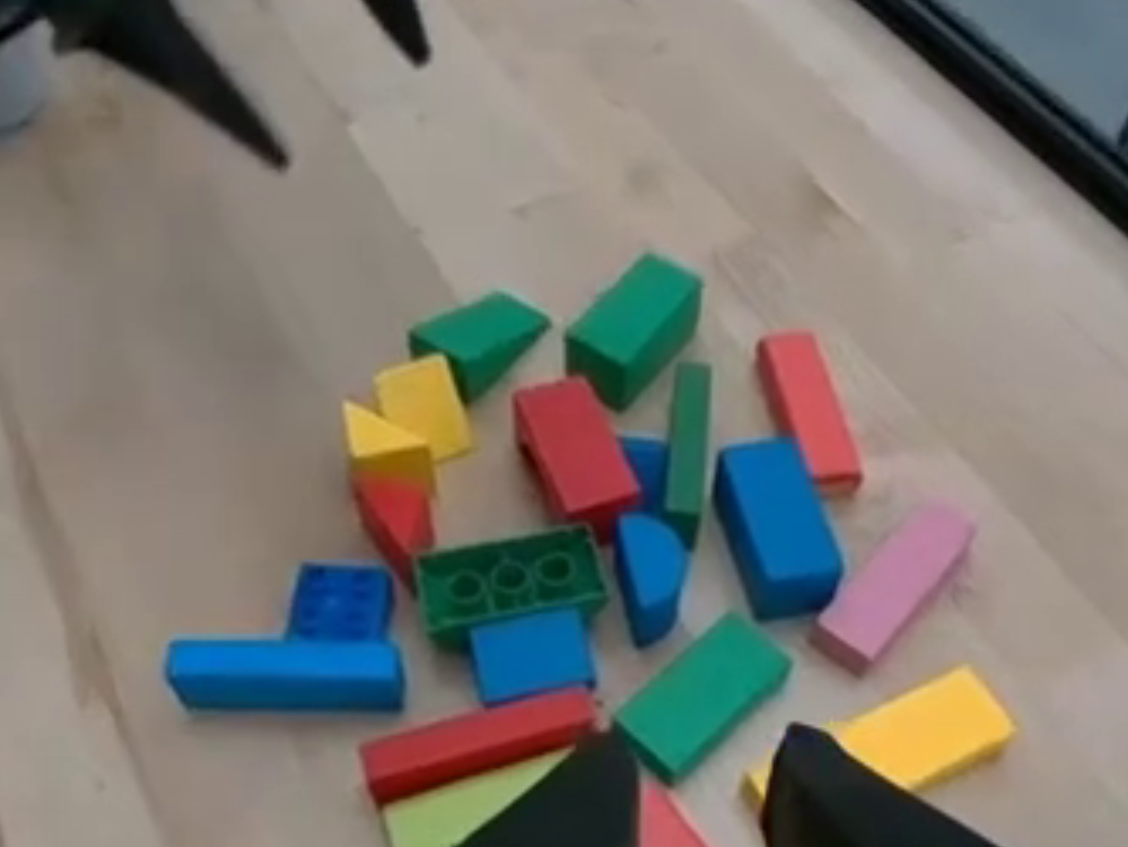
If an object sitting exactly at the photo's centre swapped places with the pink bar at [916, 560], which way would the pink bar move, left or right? left
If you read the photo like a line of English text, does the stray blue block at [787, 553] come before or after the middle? after
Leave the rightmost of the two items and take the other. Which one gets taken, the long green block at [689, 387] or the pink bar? the long green block
